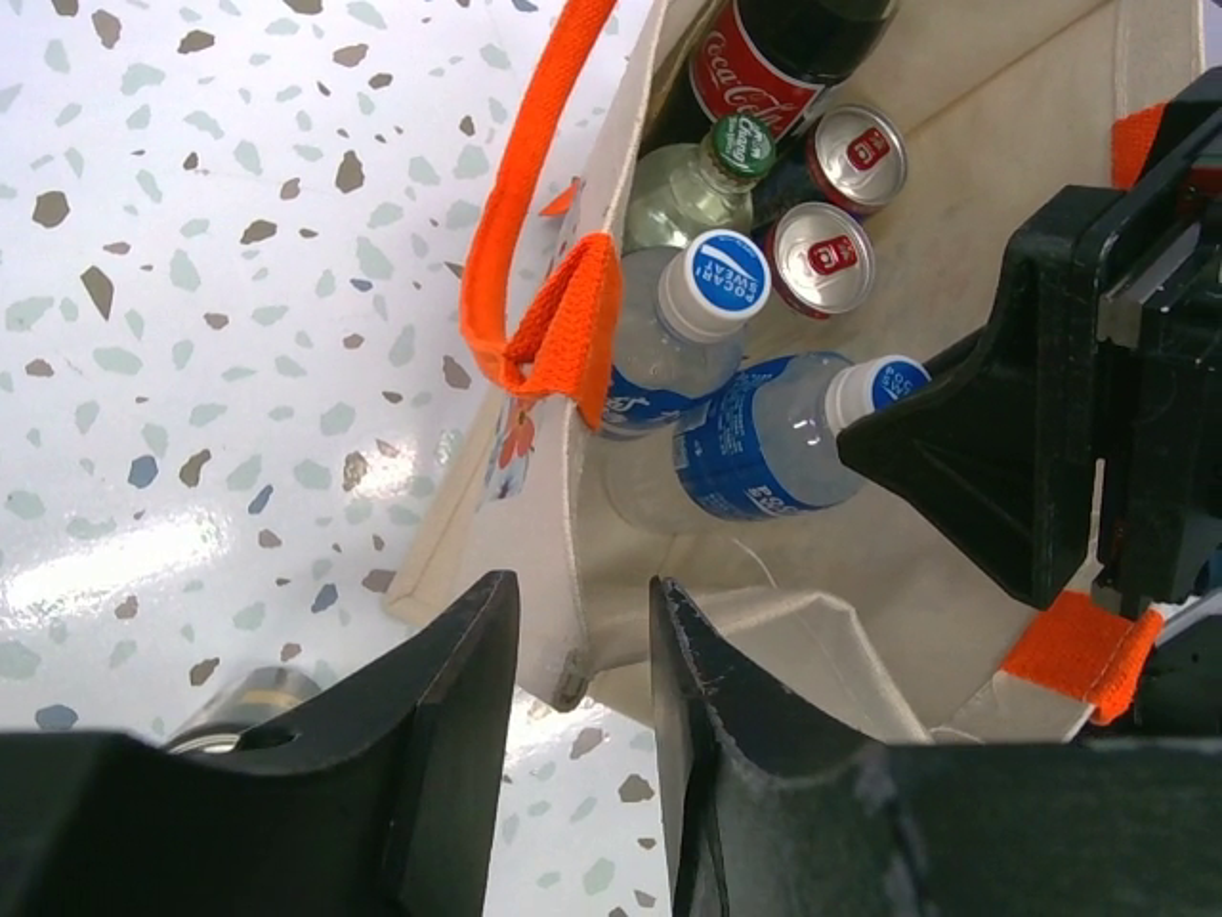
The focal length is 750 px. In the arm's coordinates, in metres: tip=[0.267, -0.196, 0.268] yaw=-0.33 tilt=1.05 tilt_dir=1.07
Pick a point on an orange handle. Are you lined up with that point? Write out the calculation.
Orange handle: pixel (558, 354)
Going straight down, the gripper lands at: (571, 588)
Error right in the image ≈ -0.005 m
Error up in the image ≈ 0.049 m
Image right, in the arm's axes = (cos(yaw), sin(yaw)) = (cos(-0.33), sin(-0.33)) = (0.946, -0.324)
Image up, in the arm's axes = (-sin(yaw), cos(yaw)) = (0.324, 0.946)
Move = error right * image right + error up * image up = -0.005 * (0.946, -0.324) + 0.049 * (0.324, 0.946) = (0.011, 0.048) m
New position = tip + move = (0.267, -0.196) + (0.011, 0.048) = (0.278, -0.148) m
Distance to move = sqrt(0.011^2 + 0.048^2) = 0.049 m
Lined up (within 0.02 m)? 0.049 >= 0.02, so no
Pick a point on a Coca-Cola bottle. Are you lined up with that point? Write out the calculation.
Coca-Cola bottle: pixel (770, 56)
Going straight down, the gripper lands at: (571, 588)
Error right in the image ≈ 0.093 m
Error up in the image ≈ 0.205 m
Image right, in the arm's axes = (cos(yaw), sin(yaw)) = (cos(-0.33), sin(-0.33)) = (0.946, -0.324)
Image up, in the arm's axes = (-sin(yaw), cos(yaw)) = (0.324, 0.946)
Move = error right * image right + error up * image up = 0.093 * (0.946, -0.324) + 0.205 * (0.324, 0.946) = (0.154, 0.164) m
New position = tip + move = (0.267, -0.196) + (0.154, 0.164) = (0.421, -0.032) m
Distance to move = sqrt(0.154^2 + 0.164^2) = 0.225 m
Lined up (within 0.02 m)? 0.225 >= 0.02, so no
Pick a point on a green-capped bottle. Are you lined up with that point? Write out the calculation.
Green-capped bottle: pixel (690, 186)
Going straight down, the gripper lands at: (571, 588)
Error right in the image ≈ 0.070 m
Error up in the image ≈ 0.160 m
Image right, in the arm's axes = (cos(yaw), sin(yaw)) = (cos(-0.33), sin(-0.33)) = (0.946, -0.324)
Image up, in the arm's axes = (-sin(yaw), cos(yaw)) = (0.324, 0.946)
Move = error right * image right + error up * image up = 0.070 * (0.946, -0.324) + 0.160 * (0.324, 0.946) = (0.118, 0.129) m
New position = tip + move = (0.267, -0.196) + (0.118, 0.129) = (0.385, -0.067) m
Distance to move = sqrt(0.118^2 + 0.129^2) = 0.175 m
Lined up (within 0.02 m)? 0.175 >= 0.02, so no
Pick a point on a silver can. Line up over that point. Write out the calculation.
Silver can: pixel (816, 249)
Going straight down, the gripper lands at: (571, 588)
Error right in the image ≈ 0.135 m
Error up in the image ≈ 0.150 m
Image right, in the arm's axes = (cos(yaw), sin(yaw)) = (cos(-0.33), sin(-0.33)) = (0.946, -0.324)
Image up, in the arm's axes = (-sin(yaw), cos(yaw)) = (0.324, 0.946)
Move = error right * image right + error up * image up = 0.135 * (0.946, -0.324) + 0.150 * (0.324, 0.946) = (0.176, 0.098) m
New position = tip + move = (0.267, -0.196) + (0.176, 0.098) = (0.443, -0.098) m
Distance to move = sqrt(0.176^2 + 0.098^2) = 0.201 m
Lined up already (within 0.02 m)? 0.201 >= 0.02, so no
